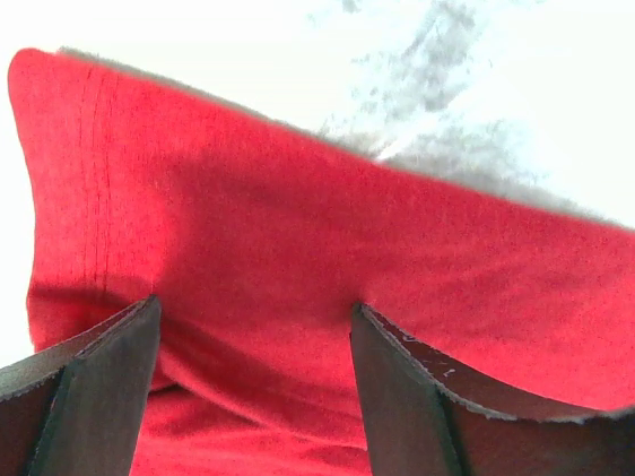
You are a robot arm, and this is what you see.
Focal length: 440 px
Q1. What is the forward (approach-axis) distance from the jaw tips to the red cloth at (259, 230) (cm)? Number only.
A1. 0.9

